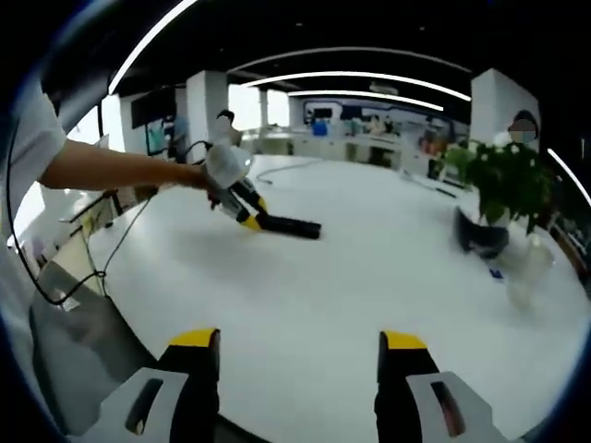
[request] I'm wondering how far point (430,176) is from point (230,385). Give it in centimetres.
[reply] 281.3 cm.
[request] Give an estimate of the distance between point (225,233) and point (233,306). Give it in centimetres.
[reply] 20.6 cm.
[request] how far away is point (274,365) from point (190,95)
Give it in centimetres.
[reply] 467.3 cm.
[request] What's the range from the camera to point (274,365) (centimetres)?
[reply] 18.6 cm.
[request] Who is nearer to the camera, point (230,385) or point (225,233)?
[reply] Point (230,385).
